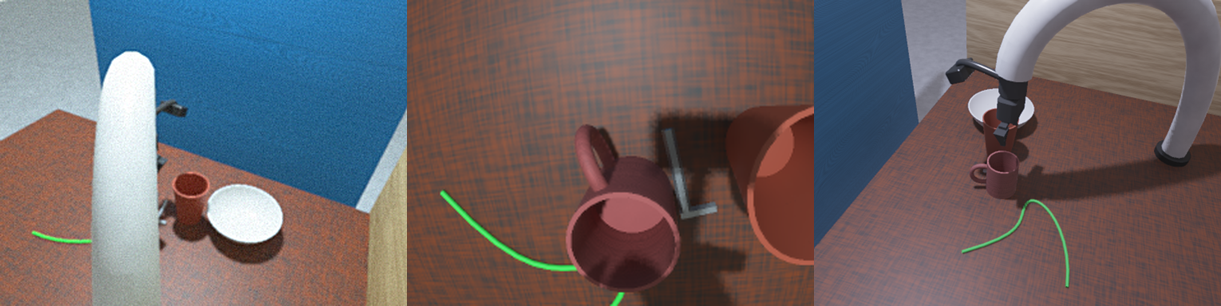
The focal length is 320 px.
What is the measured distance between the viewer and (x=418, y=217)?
0.292m

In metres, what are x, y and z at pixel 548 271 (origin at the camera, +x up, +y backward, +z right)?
(-0.110, -0.286, -0.061)

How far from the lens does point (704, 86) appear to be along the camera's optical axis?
0.755 ft

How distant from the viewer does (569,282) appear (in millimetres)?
286

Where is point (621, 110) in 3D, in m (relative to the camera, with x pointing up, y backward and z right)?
(0.033, -0.243, 0.008)

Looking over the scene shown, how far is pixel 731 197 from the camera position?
24.7 centimetres

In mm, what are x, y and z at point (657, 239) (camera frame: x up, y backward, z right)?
(-64, -229, 35)

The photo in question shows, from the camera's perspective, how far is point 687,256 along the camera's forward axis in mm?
264

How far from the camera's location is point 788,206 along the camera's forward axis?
0.188 meters

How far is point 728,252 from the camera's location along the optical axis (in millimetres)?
258

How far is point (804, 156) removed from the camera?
0.209 metres

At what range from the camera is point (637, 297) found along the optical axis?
281mm
